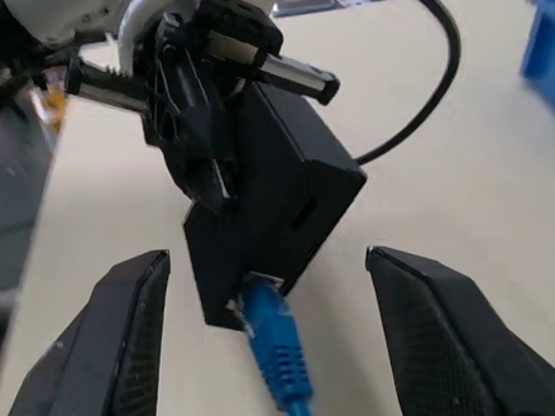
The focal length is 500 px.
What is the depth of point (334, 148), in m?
0.12
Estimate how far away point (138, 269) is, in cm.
8.8
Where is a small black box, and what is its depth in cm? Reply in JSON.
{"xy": [302, 181], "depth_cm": 11.4}
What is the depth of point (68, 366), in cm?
6.4
